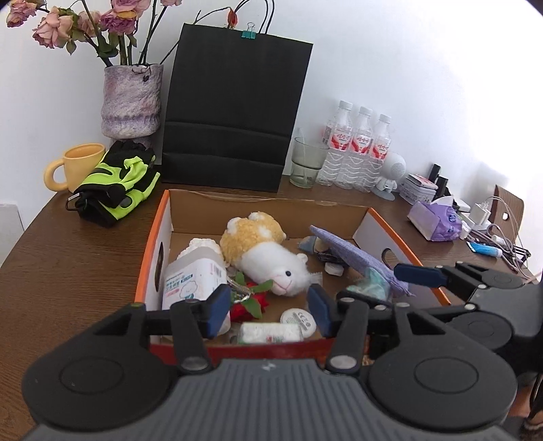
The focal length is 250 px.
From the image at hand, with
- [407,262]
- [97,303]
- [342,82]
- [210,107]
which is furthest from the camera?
[342,82]

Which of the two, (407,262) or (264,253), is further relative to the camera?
(407,262)

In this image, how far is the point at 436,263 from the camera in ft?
1.460

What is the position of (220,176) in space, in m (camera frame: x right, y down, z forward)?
(-0.102, -0.104, 0.505)

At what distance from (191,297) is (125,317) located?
5.03 inches

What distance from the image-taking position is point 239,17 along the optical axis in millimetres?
408

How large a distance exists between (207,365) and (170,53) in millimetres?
577

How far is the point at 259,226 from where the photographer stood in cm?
30.7

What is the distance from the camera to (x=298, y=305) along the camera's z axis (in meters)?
0.293

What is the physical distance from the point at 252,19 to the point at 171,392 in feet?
2.032

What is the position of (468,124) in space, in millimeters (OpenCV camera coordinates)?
(727, -378, 661)

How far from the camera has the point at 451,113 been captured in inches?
24.69

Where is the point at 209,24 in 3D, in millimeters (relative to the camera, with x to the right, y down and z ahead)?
(-128, -430, 398)

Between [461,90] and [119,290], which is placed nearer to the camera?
[119,290]

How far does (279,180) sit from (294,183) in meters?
0.087

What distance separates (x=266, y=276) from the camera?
10.60 inches

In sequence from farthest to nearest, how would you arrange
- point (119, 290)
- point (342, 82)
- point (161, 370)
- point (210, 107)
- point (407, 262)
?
point (342, 82), point (210, 107), point (407, 262), point (119, 290), point (161, 370)

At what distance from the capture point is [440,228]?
49.8cm

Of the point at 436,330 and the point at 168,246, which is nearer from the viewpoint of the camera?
the point at 436,330

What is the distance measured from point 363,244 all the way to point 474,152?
801 mm

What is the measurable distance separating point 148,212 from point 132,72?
0.261 m

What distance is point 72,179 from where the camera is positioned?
37.1 cm

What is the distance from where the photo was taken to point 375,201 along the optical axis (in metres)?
0.641
